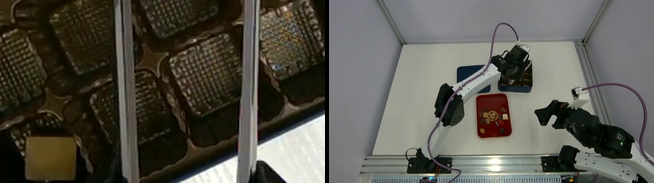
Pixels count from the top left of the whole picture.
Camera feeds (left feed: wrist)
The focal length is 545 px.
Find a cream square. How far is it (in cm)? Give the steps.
Position in the image: (49, 157)
Endpoints: (25, 158), (76, 158)
Apparent span = 76 − 25 = 51 px
Actual span ≈ 2.3 cm
Depth = focal length × actual span / apparent span = 545 × 2.3 / 51 = 24.6 cm
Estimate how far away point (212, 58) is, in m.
0.259
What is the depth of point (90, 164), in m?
0.254
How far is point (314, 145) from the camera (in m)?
0.278
